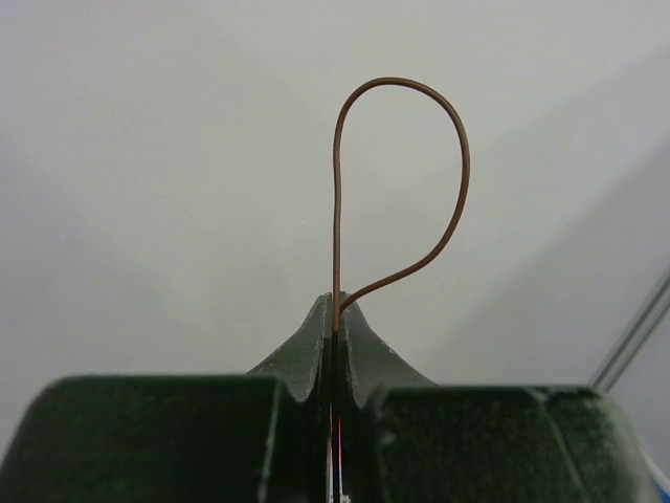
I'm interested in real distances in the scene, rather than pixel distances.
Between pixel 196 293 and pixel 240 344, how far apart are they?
8.9cm

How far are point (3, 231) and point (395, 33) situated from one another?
0.374 metres

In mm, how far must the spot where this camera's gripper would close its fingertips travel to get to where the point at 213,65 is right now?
266

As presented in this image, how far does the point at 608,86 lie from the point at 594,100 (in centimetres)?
2.1

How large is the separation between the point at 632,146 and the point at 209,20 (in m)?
0.523

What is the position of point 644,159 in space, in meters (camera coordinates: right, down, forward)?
(0.404, -0.124, 0.540)

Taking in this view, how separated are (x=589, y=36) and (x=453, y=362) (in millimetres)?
453

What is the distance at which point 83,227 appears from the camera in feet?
1.170

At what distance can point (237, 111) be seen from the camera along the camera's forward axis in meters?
0.351

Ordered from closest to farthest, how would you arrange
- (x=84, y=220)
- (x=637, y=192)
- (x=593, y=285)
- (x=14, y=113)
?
(x=14, y=113) < (x=84, y=220) < (x=637, y=192) < (x=593, y=285)

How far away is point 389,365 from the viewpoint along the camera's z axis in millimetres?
83

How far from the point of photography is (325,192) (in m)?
0.417

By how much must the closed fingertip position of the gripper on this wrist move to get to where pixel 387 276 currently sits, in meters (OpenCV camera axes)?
(0.059, 0.009, 0.349)

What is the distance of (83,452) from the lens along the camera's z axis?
0.099 feet

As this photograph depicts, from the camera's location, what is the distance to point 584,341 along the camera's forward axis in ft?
2.364

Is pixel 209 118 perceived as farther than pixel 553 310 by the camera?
No

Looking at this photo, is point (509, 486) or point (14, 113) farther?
point (14, 113)

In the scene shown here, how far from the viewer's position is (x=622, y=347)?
75.4cm

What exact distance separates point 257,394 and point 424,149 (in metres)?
0.424

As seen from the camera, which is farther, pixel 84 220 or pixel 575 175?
pixel 575 175

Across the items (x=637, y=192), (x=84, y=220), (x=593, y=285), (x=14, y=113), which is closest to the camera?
(x=14, y=113)

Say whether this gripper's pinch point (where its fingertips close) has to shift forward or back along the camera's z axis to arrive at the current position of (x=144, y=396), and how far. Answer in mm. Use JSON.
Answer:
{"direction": "back", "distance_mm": 116}

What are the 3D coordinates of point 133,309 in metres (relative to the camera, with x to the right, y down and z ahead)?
(-0.210, 0.057, 0.413)

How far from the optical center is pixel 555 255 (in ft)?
1.897

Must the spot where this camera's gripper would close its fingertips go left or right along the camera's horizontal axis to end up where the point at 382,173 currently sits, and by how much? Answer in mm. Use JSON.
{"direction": "right", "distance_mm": 45}

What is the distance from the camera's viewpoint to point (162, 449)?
3.0 cm

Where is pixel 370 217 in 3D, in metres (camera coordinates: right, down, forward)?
(0.032, -0.039, 0.450)
